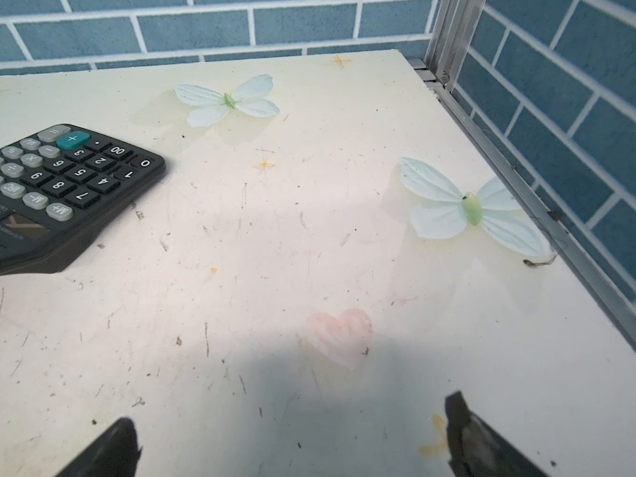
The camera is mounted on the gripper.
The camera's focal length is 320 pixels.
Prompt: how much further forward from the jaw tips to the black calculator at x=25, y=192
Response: 5.6 inches.

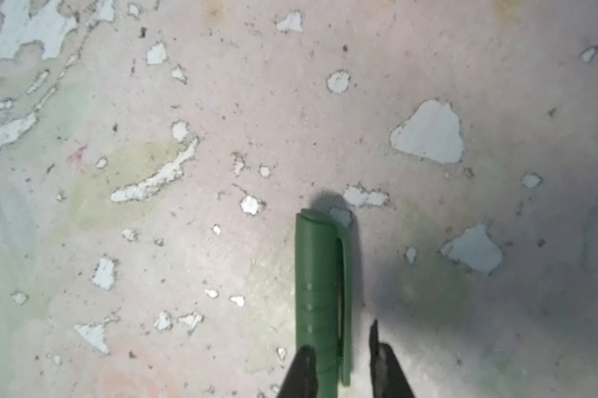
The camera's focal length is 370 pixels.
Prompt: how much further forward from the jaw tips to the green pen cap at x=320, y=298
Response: 0.9 inches.

